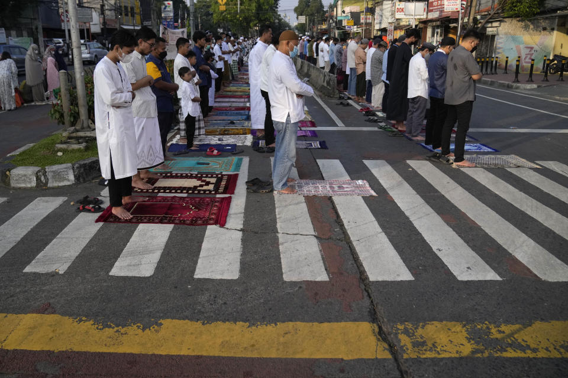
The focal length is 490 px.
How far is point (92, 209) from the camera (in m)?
5.50
